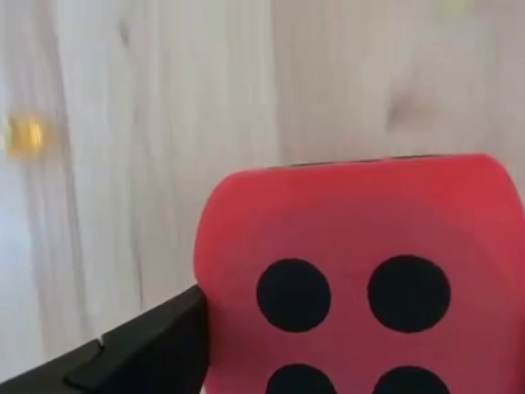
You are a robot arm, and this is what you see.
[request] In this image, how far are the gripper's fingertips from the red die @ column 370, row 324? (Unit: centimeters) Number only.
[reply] 1.4
